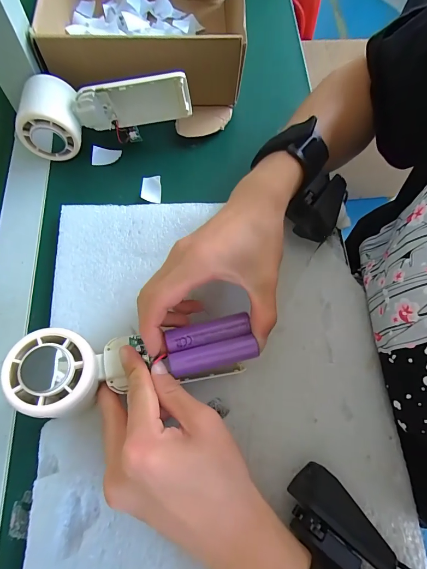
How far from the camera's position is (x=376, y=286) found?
0.859ft

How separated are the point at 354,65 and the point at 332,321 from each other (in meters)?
0.241

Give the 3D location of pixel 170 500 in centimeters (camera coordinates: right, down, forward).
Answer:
(-2.2, 11.2, 15.4)

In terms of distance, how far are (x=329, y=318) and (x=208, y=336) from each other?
0.381 feet

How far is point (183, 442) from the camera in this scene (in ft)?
0.550

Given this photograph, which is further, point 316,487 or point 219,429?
point 316,487

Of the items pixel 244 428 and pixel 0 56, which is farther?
pixel 0 56

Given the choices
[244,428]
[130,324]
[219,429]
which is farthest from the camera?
[130,324]

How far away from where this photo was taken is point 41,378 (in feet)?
0.623

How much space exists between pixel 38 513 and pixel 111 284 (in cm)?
17.7

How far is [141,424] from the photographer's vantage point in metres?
0.169

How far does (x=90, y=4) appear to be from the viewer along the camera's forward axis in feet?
1.339

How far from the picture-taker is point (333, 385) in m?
0.256

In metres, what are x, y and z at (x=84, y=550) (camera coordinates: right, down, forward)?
(-0.089, 0.183, 0.202)

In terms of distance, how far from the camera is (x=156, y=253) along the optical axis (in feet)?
0.939

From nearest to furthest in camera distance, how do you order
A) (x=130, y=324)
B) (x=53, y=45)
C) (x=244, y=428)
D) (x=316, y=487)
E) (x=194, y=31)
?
1. (x=316, y=487)
2. (x=244, y=428)
3. (x=130, y=324)
4. (x=53, y=45)
5. (x=194, y=31)

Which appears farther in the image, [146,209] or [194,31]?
[194,31]

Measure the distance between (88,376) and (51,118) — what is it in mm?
236

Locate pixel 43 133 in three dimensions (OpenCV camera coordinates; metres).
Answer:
(-0.162, -0.143, 0.294)

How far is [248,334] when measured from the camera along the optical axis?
230 mm

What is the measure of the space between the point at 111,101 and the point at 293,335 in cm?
27.9

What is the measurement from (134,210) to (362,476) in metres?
0.298

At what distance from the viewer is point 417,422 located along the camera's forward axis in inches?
8.70
